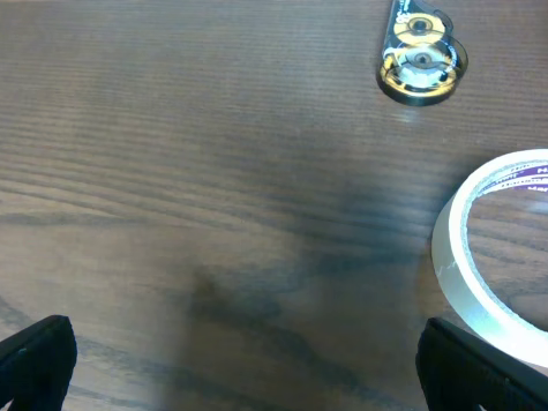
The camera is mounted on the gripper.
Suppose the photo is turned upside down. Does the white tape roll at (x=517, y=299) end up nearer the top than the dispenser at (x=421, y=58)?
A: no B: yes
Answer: B
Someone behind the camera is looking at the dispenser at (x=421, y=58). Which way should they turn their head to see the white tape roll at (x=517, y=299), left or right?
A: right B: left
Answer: A
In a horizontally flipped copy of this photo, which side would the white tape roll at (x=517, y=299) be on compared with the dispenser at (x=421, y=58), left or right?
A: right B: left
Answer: B
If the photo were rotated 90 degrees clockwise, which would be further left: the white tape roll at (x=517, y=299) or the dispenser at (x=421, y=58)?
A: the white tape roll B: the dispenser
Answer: A
